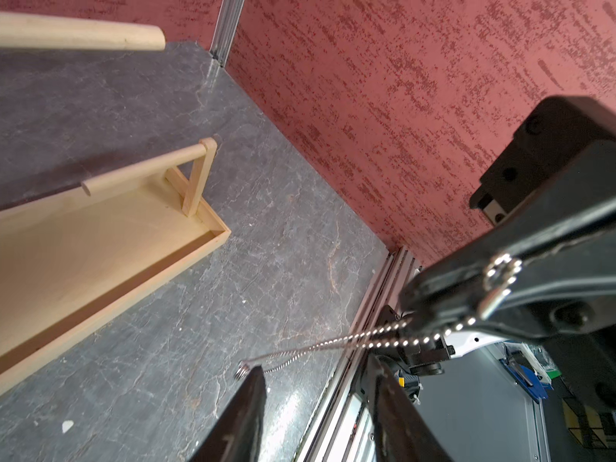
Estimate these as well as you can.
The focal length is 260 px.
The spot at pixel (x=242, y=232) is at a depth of 48.2 cm.
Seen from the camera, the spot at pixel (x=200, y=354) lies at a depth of 35.8 cm.
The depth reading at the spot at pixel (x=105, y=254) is 35.3 cm.
